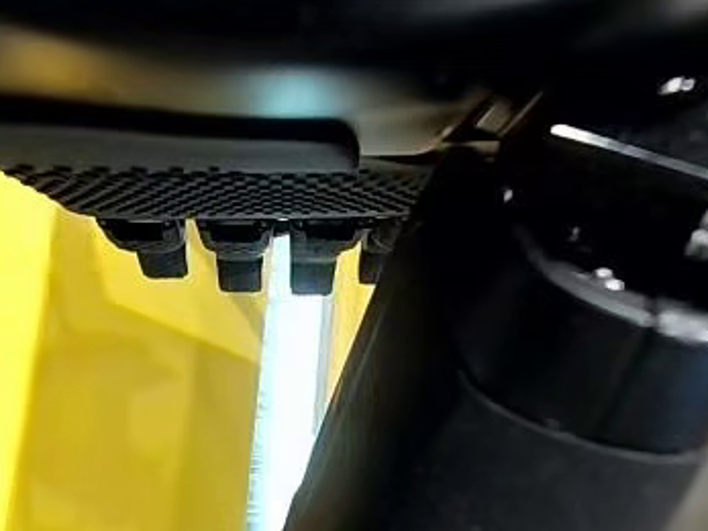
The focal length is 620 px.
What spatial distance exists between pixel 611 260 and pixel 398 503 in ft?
0.121

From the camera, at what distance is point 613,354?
0.212 feet

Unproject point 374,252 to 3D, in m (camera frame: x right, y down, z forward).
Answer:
(0.004, -0.003, 0.145)

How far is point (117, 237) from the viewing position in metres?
0.116

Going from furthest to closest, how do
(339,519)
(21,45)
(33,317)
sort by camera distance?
(33,317), (339,519), (21,45)

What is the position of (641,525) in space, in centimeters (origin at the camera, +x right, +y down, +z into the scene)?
(3.2, 2.9, 7.0)

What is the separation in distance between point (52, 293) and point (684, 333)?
0.580 metres

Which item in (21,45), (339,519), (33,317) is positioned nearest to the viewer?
(21,45)

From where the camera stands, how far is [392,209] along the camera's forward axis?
99 millimetres

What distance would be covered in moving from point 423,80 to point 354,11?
1.0cm

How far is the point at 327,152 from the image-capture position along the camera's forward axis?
73mm

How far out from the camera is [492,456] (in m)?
0.071

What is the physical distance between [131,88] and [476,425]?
5.1cm

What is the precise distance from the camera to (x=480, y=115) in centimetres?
6.8

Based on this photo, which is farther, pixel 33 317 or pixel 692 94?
pixel 33 317

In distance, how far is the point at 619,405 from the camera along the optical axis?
6.6cm

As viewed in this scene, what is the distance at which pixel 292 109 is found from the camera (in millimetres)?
66

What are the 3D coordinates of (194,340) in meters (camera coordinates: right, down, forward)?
(-0.189, 0.089, 0.716)

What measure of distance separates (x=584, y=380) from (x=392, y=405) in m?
0.022

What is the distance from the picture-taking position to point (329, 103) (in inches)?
2.59

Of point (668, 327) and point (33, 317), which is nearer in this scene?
point (668, 327)

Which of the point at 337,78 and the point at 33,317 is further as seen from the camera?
the point at 33,317
